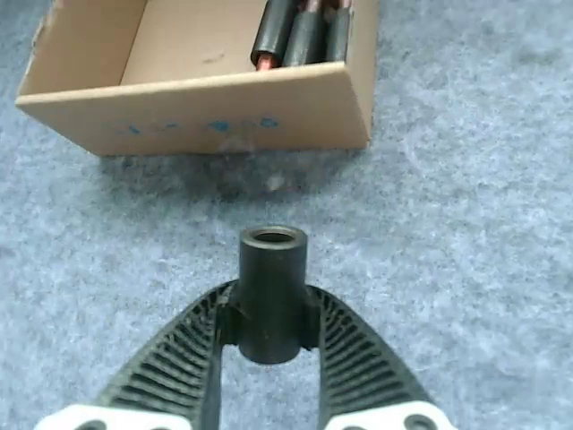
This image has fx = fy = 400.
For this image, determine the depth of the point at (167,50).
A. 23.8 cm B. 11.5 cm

A. 23.8 cm

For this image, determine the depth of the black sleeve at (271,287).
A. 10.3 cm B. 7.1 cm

A. 10.3 cm

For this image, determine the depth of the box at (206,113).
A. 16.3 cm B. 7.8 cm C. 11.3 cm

A. 16.3 cm

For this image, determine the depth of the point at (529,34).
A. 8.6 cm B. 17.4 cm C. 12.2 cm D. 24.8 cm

B. 17.4 cm

